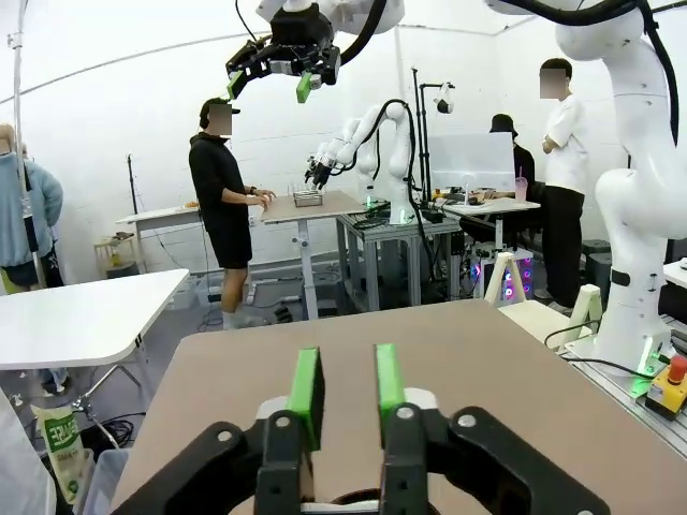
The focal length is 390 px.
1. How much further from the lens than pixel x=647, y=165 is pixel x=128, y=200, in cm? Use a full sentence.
The depth offset of pixel x=128, y=200 relative to pixel x=647, y=165 is 301.6cm.
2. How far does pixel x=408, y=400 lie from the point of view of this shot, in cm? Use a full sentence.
Measured from the camera, pixel x=408, y=400 is 12.0cm away.
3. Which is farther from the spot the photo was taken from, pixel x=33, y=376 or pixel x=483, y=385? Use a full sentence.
Between pixel x=33, y=376 and pixel x=483, y=385, the greater distance from the camera belongs to pixel x=33, y=376.
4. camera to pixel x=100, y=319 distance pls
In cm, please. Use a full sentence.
Pixel x=100, y=319 sits 78.9cm from the camera.
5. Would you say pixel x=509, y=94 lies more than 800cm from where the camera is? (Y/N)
N.
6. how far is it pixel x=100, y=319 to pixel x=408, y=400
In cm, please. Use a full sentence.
Pixel x=100, y=319 and pixel x=408, y=400 sit about 90.1cm from each other.
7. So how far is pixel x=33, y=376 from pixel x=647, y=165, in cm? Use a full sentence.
The distance separating pixel x=33, y=376 and pixel x=647, y=165 is roughly 342.1cm.
